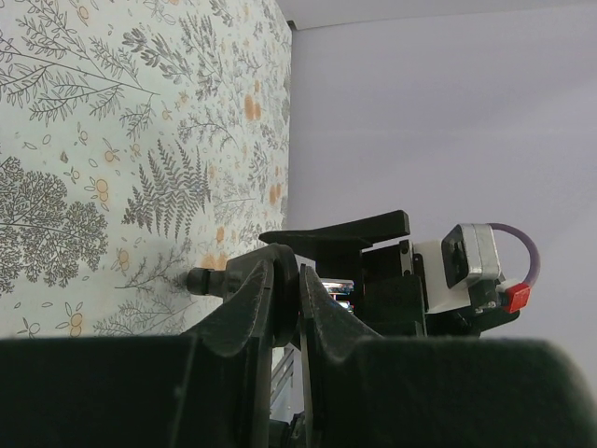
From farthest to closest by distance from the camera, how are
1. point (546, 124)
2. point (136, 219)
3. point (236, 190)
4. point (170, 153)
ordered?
point (546, 124), point (236, 190), point (170, 153), point (136, 219)

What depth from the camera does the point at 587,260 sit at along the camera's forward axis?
2.300ft

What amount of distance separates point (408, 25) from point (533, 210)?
465 mm

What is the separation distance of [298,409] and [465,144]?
2.319ft

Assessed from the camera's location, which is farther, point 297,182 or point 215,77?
point 297,182

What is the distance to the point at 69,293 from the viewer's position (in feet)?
0.794

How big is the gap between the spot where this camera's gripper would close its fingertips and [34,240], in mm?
166

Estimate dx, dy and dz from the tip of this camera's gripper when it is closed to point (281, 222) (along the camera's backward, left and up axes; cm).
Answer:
(-60.5, 1.9, 2.8)

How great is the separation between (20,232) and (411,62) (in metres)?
0.789

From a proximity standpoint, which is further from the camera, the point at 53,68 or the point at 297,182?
the point at 297,182

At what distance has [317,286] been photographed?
0.372 ft

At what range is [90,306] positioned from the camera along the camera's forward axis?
0.260 metres

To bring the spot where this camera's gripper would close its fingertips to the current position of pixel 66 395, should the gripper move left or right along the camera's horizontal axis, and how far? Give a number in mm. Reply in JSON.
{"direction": "left", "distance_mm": 18}

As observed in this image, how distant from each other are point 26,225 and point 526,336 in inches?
33.43

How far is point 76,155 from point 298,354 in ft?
2.387

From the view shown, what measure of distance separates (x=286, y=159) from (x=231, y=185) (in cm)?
30.3

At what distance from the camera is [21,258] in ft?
0.685

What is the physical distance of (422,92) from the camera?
2.538 ft

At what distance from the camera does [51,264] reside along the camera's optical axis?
228 millimetres

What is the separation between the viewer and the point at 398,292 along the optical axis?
0.950ft

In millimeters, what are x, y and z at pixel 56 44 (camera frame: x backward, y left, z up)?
(-226, 147, 114)

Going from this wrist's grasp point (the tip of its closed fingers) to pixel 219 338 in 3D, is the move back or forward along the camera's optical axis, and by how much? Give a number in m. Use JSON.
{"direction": "back", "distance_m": 0.076}

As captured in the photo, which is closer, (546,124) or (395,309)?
(395,309)

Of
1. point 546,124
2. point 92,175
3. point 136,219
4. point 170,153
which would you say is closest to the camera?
point 92,175

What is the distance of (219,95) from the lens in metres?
0.456

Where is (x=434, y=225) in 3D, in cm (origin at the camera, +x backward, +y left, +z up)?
(-77.4, -30.3, 0.4)

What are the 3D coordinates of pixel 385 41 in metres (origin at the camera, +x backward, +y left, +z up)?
(-0.789, -0.205, 0.404)
